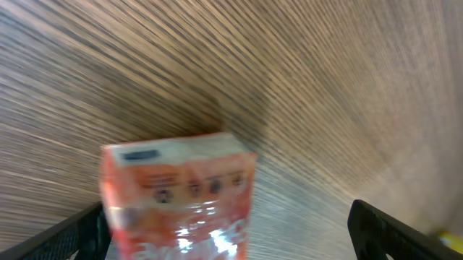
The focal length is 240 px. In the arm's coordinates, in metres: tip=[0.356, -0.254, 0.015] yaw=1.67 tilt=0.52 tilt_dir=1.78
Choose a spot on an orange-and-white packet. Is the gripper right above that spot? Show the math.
Orange-and-white packet: pixel (181, 198)
Going straight down, the gripper lands at: (202, 179)
Error right in the image: about -0.020 m
Error up in the image: about 0.017 m, ignoring height (the point only appears below the landing spot because of the viewpoint)
Image right, in the arm's axes = (cos(yaw), sin(yaw)) = (cos(1.67), sin(1.67)) = (-0.099, 0.995)
Image up, in the arm's axes = (-sin(yaw), cos(yaw)) = (-0.995, -0.099)
Move = error right * image right + error up * image up = -0.020 * (-0.099, 0.995) + 0.017 * (-0.995, -0.099) = (-0.015, -0.022) m
Goal = tip + move = (0.356, -0.254) + (-0.015, -0.022) = (0.341, -0.276) m
Distance to move = sqrt((-0.015)^2 + (-0.022)^2) = 0.027 m
Lined up (within 0.02 m)? 0.027 >= 0.02, so no
